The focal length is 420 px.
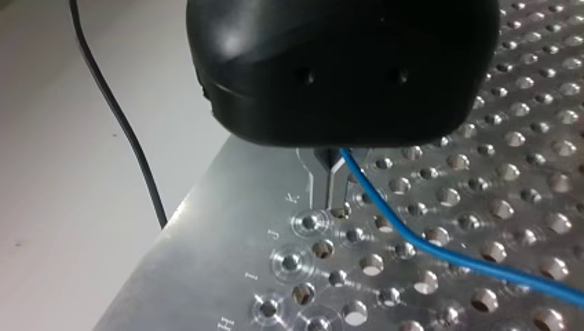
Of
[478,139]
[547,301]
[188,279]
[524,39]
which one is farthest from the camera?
[524,39]

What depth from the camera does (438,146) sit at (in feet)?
0.64

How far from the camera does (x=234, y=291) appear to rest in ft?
0.54

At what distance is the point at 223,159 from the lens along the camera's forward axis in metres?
0.21

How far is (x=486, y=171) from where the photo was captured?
18.1 cm

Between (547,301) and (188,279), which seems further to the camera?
(188,279)

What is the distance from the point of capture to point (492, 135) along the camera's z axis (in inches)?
7.58

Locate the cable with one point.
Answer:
(440, 251)

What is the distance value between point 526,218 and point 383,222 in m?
0.06

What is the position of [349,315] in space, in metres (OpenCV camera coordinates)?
(0.019, 0.050, 0.153)

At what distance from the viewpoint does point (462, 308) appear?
14.8cm

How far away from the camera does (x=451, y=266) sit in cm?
15.8

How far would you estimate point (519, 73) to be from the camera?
21.5 centimetres

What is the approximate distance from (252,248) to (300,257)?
2.1cm

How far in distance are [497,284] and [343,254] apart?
56 millimetres

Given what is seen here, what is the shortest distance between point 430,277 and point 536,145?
0.08m

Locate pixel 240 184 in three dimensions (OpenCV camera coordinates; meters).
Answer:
(-0.027, 0.003, 0.199)

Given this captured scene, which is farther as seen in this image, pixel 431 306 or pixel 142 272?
pixel 142 272
